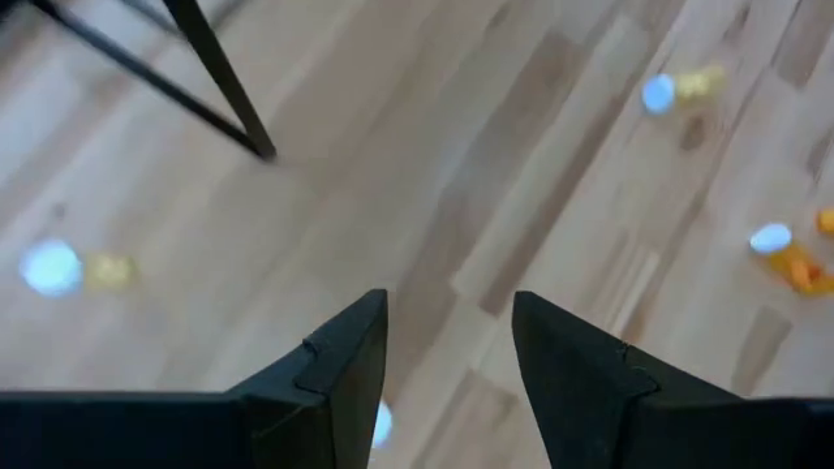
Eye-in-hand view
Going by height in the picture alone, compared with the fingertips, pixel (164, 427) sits lower.
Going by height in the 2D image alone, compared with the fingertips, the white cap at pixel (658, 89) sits higher.
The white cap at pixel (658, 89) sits 12.6 inches from the gripper's fingertips.
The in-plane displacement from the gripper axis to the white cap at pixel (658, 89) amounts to 7.1 inches right and 2.1 inches up.
